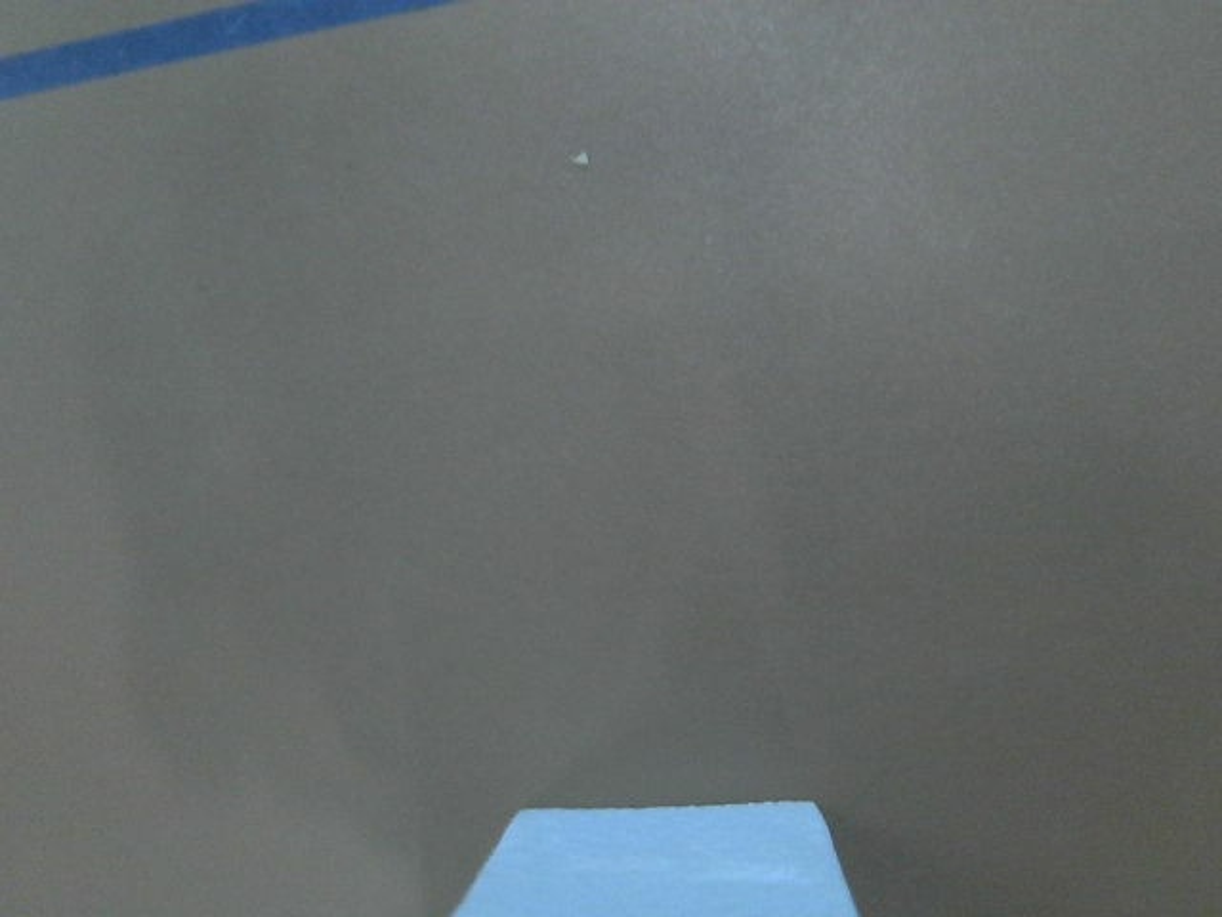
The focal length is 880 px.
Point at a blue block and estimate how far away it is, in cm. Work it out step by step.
Location: (694, 860)
Opposite edges: (489, 859), (837, 859)
Span in pixels = 837 - 489 = 348 px
True span ≈ 6.0 cm
Distance from the camera = focal length × true span / span in pixels = 880 × 6.0 / 348 = 15.2 cm
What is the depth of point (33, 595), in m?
0.194
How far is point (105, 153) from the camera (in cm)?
19.7
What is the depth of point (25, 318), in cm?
19.7
